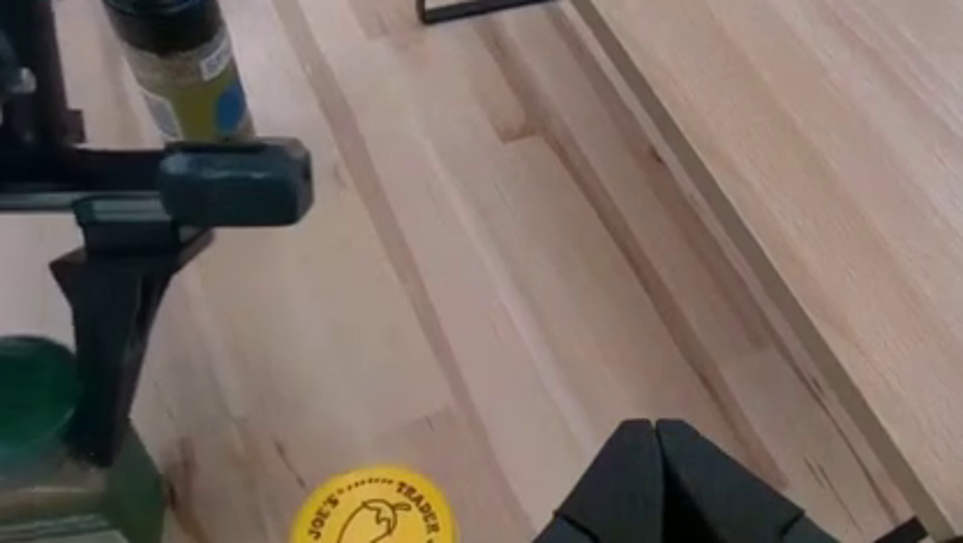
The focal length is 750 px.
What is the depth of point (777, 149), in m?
0.272
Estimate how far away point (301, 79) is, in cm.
43.9
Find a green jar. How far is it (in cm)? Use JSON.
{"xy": [63, 511], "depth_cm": 23.7}
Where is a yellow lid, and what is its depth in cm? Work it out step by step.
Position in the image: (375, 523)
Opposite edges: (292, 534), (456, 534)
Size in the image = 456 - 292 = 164 px
True size ≈ 4.7 cm
Distance = focal length · true size / size in the image = 750 · 4.7 / 164 = 21.5 cm
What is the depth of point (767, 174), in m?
0.266
